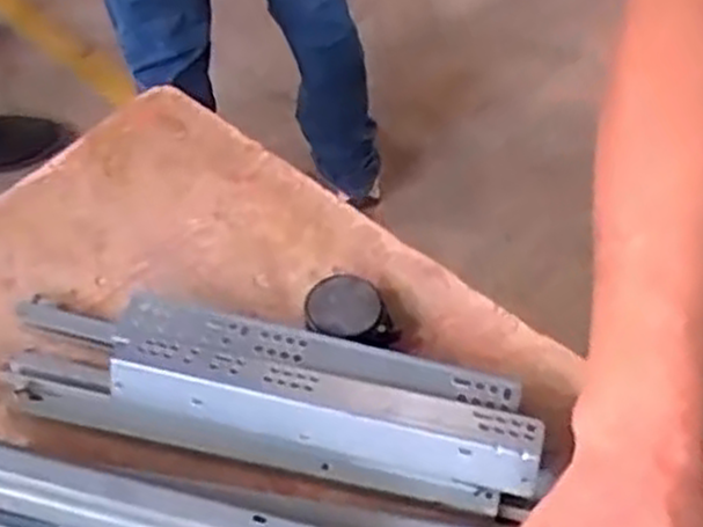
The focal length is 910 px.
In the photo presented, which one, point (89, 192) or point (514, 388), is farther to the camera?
point (89, 192)

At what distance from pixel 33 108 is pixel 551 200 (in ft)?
4.04

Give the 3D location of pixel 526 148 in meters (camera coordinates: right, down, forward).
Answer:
(0.341, -0.223, 1.782)

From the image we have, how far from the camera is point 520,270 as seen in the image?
5.501ft

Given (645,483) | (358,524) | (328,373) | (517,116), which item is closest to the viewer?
(645,483)

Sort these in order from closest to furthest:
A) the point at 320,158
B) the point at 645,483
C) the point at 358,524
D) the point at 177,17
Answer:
the point at 645,483, the point at 358,524, the point at 177,17, the point at 320,158

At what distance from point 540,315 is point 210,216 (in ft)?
3.34

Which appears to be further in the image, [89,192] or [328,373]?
[89,192]

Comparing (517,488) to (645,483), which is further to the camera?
(517,488)

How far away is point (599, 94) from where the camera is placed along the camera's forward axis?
192.3cm

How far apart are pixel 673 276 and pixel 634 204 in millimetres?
38

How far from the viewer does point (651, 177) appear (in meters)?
0.41

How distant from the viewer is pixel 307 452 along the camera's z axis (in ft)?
1.87

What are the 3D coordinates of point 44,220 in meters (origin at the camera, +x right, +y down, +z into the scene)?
(-0.241, -0.034, 0.714)

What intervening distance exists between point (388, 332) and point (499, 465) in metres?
0.14

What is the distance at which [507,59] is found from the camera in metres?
1.92

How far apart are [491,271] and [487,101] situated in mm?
379

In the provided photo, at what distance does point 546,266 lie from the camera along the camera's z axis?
167.4 centimetres

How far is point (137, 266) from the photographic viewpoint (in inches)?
27.45

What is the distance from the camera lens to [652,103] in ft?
1.33

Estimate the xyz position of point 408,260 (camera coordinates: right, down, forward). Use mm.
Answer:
(43, -3, 689)

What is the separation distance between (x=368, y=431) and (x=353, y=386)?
0.119 ft

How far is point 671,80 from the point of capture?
0.40 m
